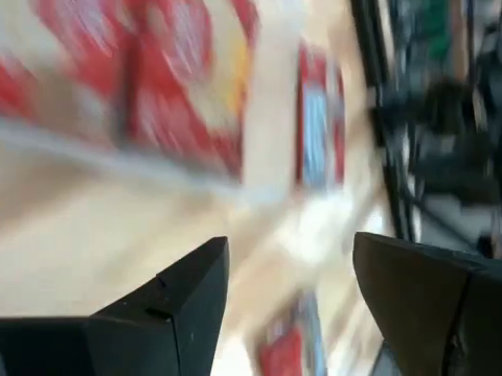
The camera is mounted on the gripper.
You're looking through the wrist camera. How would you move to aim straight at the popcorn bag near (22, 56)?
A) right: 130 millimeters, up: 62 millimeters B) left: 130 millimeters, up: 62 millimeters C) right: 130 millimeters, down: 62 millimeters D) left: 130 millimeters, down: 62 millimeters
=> B
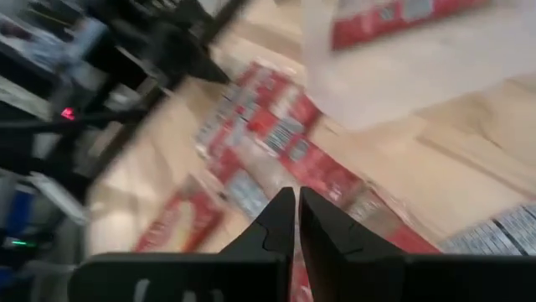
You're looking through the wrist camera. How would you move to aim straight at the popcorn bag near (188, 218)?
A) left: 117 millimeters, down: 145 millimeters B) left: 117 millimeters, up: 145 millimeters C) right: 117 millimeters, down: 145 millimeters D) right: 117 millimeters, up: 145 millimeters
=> A
